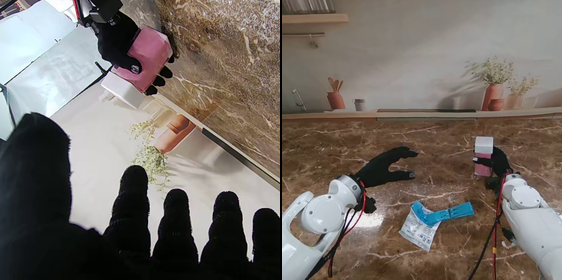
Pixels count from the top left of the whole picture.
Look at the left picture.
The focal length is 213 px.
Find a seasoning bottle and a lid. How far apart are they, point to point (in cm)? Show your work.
Seasoning bottle: pixel (146, 58), depth ~ 37.3 cm
Lid: pixel (122, 91), depth ~ 37.6 cm
Offset across the image ~ 7.2 cm
Depth offset = 37.6 - 37.3 = 0.3 cm
Straight-line distance = sqrt(offset across the image**2 + depth offset**2) = sqrt(7.2**2 + 0.3**2) = 7.2 cm
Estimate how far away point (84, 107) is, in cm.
104.8
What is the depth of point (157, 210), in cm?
65.3
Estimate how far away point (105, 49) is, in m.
0.351
